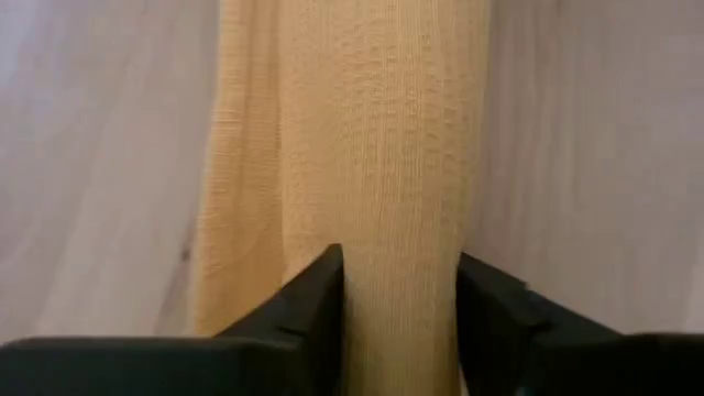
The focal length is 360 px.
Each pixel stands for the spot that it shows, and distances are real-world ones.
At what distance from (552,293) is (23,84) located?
0.232 meters

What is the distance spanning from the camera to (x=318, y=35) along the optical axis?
0.351 feet

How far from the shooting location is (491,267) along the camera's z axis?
8.5 centimetres

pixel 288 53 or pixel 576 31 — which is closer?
pixel 288 53

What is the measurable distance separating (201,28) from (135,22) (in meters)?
0.029

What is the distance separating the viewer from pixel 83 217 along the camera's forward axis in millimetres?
141

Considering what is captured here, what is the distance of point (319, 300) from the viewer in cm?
7.0

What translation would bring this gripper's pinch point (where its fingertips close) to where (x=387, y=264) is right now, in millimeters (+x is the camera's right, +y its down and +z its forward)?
(-2, -4, -20)

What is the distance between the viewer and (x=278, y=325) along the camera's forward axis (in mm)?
61

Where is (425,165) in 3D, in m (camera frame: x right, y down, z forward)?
(0.018, -0.009, 0.091)

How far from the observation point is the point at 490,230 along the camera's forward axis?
0.139 m

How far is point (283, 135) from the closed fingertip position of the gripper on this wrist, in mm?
60

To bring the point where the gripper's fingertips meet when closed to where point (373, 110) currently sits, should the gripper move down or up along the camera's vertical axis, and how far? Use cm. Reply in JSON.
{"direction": "up", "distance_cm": 4.4}

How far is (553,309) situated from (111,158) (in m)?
0.162

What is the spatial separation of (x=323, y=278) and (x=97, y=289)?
112mm

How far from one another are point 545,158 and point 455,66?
2.79 inches

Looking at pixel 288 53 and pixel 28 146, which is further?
pixel 28 146

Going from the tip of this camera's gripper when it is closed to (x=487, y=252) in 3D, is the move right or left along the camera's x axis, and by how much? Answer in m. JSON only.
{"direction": "right", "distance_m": 0.042}

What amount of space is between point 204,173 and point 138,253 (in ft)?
0.134

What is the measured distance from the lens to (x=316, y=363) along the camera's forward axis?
0.066m

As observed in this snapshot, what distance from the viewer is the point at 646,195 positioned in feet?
0.460

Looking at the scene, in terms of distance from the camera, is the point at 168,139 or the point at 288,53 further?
the point at 168,139

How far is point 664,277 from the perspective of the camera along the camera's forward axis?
5.38 inches

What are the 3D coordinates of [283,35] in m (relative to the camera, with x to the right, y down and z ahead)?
(-0.026, -0.061, 0.129)

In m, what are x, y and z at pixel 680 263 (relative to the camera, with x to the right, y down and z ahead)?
(0.127, 0.024, 0.137)
